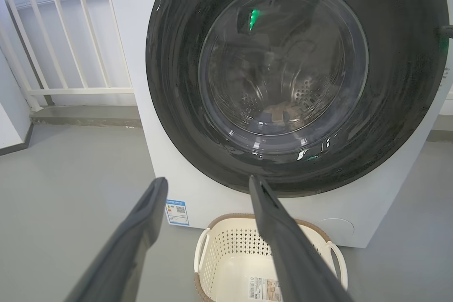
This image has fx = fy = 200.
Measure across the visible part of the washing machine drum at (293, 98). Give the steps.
Actual size: about 43.8 cm
Edge pixels: (152, 98), (433, 98)
Apparent size = 433 - 152 = 281 px
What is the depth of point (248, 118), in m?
0.425
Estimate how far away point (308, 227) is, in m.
0.464
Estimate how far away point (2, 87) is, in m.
1.077
